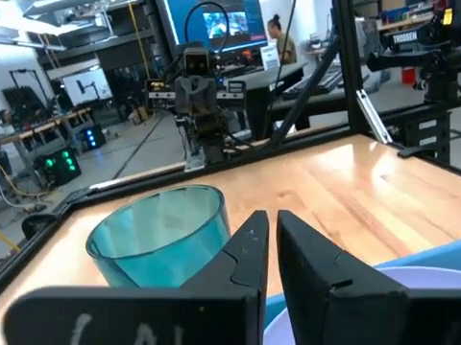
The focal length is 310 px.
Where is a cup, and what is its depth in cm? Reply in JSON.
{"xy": [162, 235], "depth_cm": 23.5}
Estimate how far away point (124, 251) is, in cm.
21.4
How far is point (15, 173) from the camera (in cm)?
421.5
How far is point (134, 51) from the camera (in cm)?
497.4
